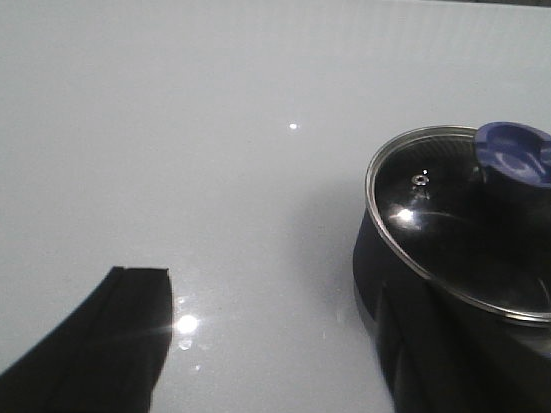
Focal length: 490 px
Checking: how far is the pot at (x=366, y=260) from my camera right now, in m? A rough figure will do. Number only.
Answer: 0.35
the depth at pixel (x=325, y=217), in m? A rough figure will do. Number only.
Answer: 0.45
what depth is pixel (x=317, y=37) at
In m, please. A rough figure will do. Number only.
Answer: 0.69
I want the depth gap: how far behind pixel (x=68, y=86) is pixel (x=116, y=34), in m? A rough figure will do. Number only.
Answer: 0.09
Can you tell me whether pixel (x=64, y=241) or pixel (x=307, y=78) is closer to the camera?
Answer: pixel (x=64, y=241)
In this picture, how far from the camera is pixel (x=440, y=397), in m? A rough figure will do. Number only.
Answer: 0.09
